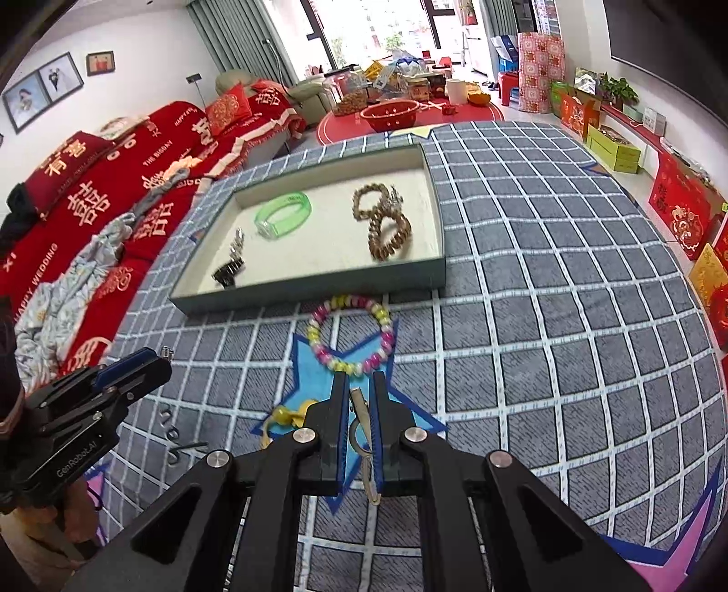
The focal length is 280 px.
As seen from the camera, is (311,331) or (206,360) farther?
(206,360)

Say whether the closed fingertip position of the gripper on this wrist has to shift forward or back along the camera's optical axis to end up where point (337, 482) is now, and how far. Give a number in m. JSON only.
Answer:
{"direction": "back", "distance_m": 0.068}

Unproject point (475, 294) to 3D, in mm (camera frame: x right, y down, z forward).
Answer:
(91, -13, 200)

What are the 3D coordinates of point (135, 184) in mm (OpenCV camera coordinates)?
(-1301, -746, 1135)

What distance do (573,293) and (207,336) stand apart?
0.339 m

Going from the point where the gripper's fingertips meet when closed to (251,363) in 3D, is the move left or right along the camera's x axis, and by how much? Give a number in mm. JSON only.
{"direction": "left", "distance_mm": 91}

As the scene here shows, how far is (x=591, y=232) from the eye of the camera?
0.643ft

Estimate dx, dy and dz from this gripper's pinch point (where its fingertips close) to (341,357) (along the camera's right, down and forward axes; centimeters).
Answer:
(-1.2, -0.3, 7.5)

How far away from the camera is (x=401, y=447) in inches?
2.79

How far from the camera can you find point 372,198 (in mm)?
302

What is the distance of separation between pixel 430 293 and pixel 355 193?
165 mm

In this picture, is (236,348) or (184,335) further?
(184,335)

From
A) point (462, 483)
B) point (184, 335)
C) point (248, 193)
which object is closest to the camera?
point (462, 483)

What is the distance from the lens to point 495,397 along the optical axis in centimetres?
15.6

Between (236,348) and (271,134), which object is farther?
(271,134)

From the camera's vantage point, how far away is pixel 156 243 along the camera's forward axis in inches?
33.18

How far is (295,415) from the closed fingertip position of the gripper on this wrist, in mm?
75

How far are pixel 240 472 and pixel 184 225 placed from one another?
551 millimetres

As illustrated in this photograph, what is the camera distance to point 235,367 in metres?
0.227

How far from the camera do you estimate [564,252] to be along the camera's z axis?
195mm

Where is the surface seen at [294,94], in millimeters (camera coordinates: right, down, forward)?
(-526, -1850, 1816)

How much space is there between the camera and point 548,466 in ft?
0.389

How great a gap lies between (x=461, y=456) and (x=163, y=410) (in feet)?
0.925

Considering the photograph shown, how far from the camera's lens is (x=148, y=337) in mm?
300

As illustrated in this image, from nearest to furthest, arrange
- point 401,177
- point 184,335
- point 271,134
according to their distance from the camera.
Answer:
point 184,335
point 401,177
point 271,134

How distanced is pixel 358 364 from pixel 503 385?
0.323ft

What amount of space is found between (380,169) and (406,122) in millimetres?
485
